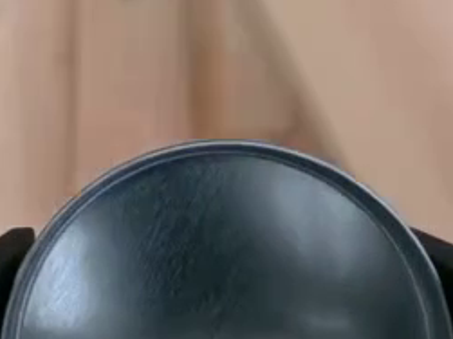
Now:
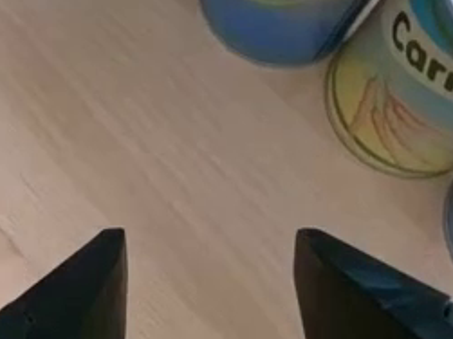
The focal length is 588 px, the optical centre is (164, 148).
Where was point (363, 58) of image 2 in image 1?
out of view
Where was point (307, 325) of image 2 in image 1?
on the gripper
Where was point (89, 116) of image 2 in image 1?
[410, 20]
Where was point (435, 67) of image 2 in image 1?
out of view
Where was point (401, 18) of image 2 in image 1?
out of view
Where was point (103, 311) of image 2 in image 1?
on the gripper
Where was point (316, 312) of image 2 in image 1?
on the gripper
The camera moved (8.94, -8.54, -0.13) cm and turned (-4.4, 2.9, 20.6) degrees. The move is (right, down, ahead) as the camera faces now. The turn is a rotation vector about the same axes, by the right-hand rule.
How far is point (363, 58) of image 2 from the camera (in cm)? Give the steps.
In image 1: out of view, so can't triangulate
Depth ≈ 19.8 cm
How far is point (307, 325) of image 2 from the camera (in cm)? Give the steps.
In image 1: it moves with the camera, so can't triangulate
Depth ≈ 9.9 cm
